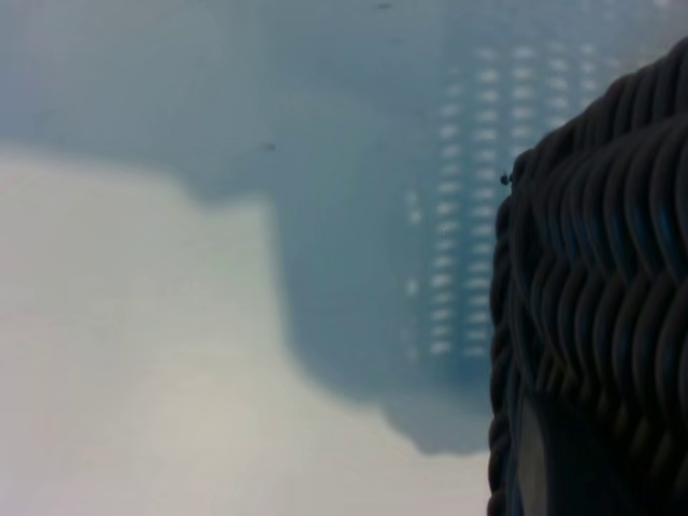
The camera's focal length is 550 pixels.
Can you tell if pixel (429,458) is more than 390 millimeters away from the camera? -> no
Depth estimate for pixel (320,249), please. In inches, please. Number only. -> 7.1
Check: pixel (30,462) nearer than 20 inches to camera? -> yes
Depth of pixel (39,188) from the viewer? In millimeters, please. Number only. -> 151
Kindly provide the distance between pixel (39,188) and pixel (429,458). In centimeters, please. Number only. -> 16.4
